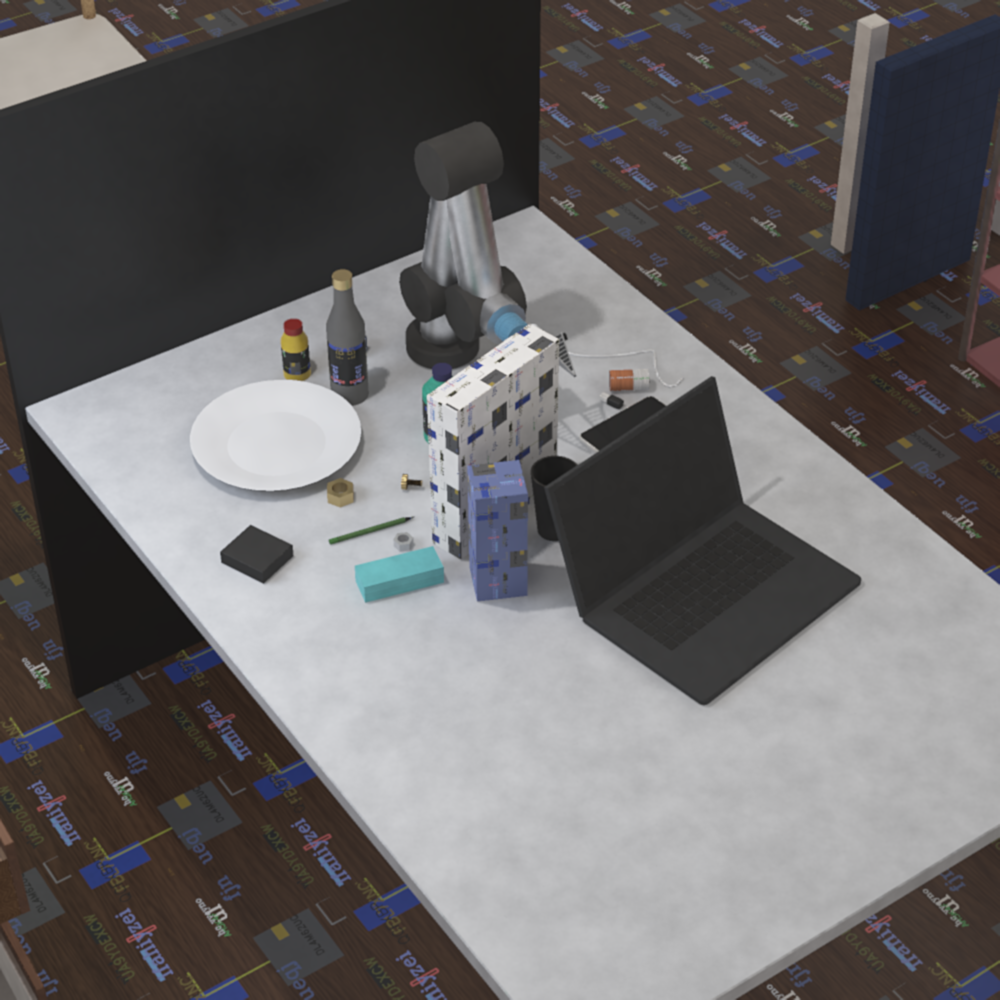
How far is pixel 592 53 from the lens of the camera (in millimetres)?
5480

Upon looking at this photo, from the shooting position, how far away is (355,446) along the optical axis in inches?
129.68

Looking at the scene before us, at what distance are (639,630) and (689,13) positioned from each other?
2.997m

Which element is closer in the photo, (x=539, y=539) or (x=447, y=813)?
(x=447, y=813)

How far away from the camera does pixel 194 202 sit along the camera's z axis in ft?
11.048

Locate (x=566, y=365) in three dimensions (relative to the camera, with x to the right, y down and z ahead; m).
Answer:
(0.099, -0.200, 3.228)

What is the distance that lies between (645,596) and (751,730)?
27.5cm

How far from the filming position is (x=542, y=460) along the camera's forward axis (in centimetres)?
313.4

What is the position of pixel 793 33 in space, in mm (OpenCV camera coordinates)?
(751, -1194, 5549)

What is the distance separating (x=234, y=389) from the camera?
3397 millimetres

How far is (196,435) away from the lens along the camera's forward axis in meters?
3.319

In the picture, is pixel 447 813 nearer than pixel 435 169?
Yes

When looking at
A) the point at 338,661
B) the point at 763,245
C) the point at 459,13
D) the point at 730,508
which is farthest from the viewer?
the point at 763,245

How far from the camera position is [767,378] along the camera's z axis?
177.49 inches

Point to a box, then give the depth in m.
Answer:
[498, 530], 2.991 m

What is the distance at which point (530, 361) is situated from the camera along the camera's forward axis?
3040 mm

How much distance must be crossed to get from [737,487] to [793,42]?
2.614 meters

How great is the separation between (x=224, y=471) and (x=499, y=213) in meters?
0.796
